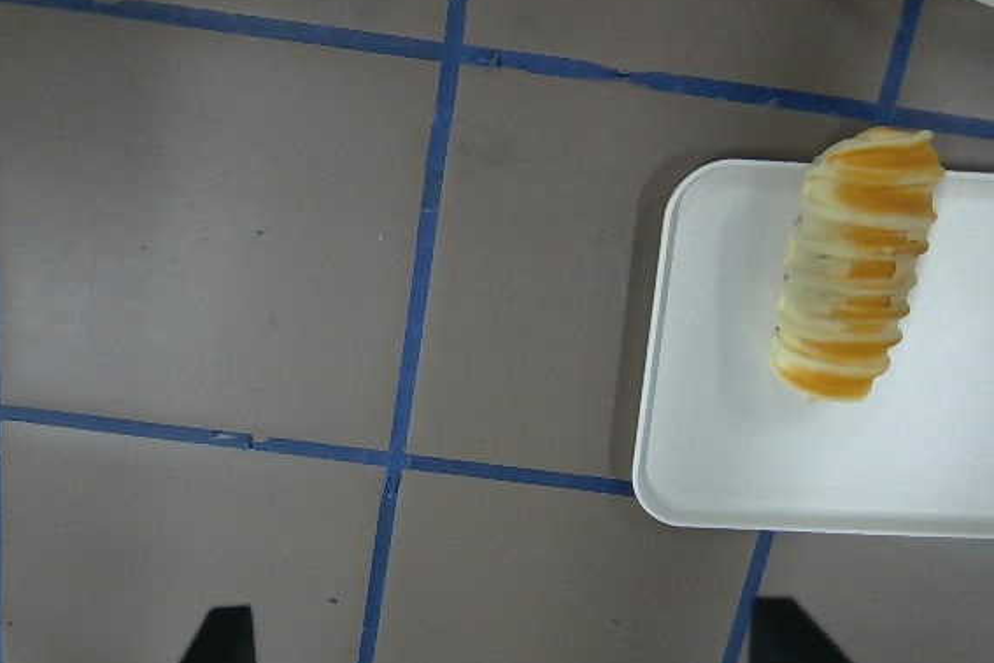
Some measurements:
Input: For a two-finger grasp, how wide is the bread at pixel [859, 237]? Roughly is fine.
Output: Looks like 6 cm.
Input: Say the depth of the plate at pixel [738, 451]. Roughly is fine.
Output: It's roughly 50 cm from the lens.
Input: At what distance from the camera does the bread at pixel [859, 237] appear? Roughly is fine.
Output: 41 cm, roughly.
